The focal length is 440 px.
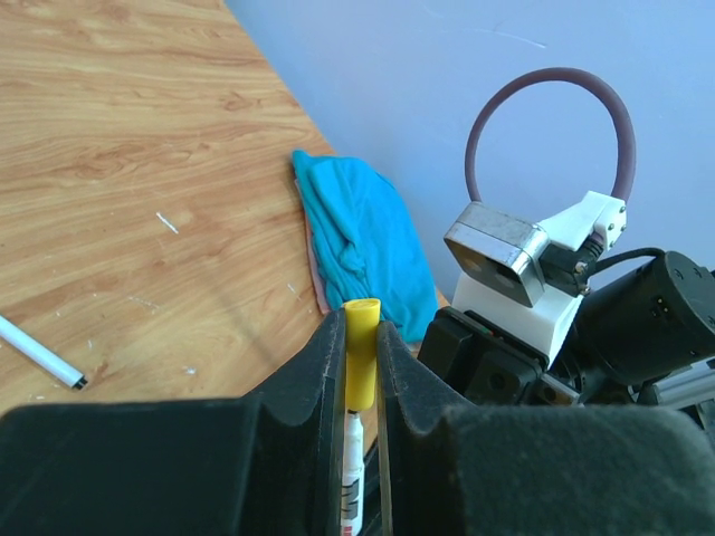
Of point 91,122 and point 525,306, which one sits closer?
point 525,306

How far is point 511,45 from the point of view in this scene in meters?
0.624

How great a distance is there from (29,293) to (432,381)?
315 millimetres

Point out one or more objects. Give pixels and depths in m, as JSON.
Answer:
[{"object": "teal cloth", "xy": [363, 240], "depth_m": 0.573}, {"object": "yellow cap", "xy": [360, 356], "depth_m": 0.144}]

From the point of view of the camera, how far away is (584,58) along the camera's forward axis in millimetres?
593

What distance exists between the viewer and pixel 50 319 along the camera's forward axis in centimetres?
29.3

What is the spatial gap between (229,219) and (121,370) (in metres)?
0.203

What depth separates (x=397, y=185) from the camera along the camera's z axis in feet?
2.512

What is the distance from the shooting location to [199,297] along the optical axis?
0.389 metres

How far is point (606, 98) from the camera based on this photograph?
8.02 inches

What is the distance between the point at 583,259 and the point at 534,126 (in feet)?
1.783

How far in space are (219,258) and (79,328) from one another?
0.483 ft

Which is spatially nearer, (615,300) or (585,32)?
(615,300)

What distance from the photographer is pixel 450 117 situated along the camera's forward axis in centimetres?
69.1

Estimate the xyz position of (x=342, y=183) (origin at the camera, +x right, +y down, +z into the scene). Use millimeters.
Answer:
(-30, -120, 594)

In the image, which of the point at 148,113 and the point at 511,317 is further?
the point at 148,113

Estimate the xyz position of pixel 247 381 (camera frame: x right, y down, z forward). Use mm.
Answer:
(-102, 95, 380)

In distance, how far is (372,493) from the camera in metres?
0.205
